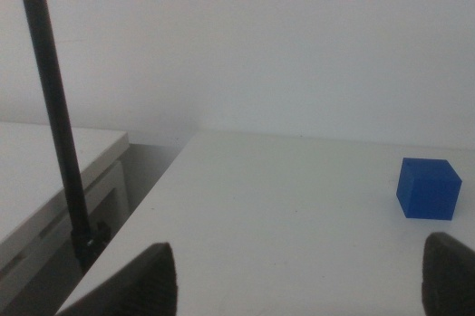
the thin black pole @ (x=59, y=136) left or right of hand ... left
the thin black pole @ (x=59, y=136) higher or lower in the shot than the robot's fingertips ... higher
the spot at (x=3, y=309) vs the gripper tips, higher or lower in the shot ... lower
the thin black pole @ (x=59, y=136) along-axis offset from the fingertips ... 12.6 inches
